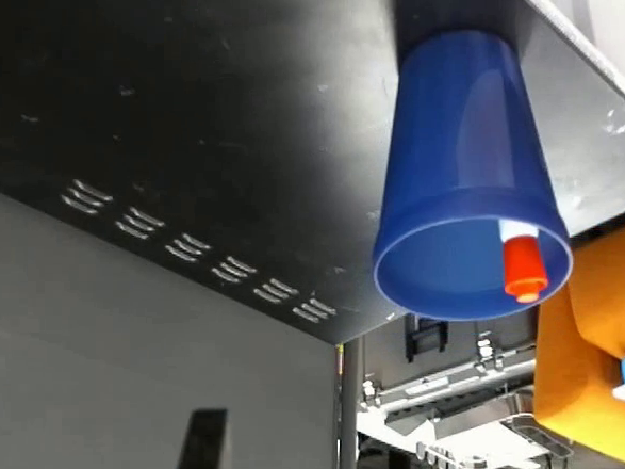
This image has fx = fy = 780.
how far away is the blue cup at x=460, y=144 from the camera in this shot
I'd say 33 cm.
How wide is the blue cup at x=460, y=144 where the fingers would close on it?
It measures about 7 cm.
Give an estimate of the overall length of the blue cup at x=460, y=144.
14 cm or so.
